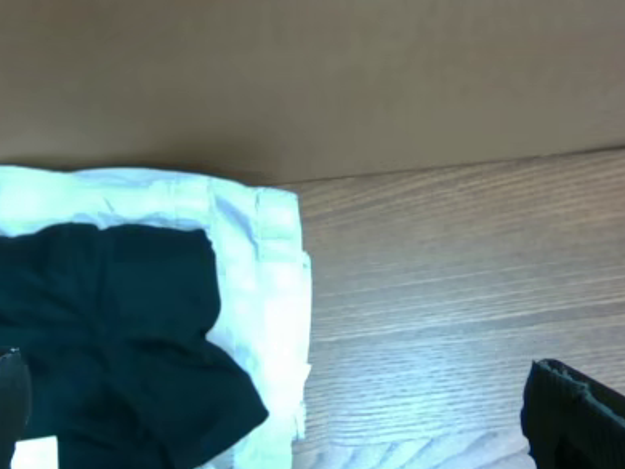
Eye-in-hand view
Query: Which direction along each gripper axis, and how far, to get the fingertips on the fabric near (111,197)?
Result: Left: 13.4 centimetres; down: 11.5 centimetres; forward: 30.2 centimetres.
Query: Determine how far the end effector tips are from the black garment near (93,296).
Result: 30.5 centimetres.
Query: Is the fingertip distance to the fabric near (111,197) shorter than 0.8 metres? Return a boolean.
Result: True
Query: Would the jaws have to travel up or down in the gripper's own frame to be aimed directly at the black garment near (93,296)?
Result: Down.
